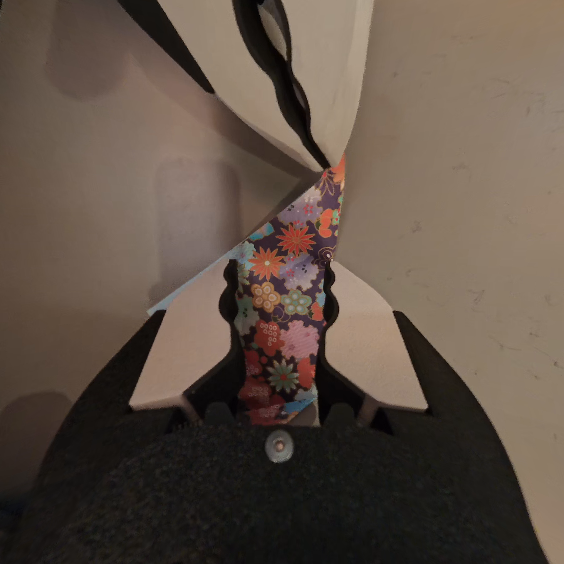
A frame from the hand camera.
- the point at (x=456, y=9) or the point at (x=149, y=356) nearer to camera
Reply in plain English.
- Between the point at (x=456, y=9) and the point at (x=149, y=356), the lens is nearest to the point at (x=149, y=356).
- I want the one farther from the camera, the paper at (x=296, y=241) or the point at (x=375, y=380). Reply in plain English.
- Comparing the paper at (x=296, y=241) with the point at (x=375, y=380), the object at greater depth is the paper at (x=296, y=241).
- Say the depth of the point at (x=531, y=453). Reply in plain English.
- The point at (x=531, y=453) appears at a camera distance of 146 millimeters.
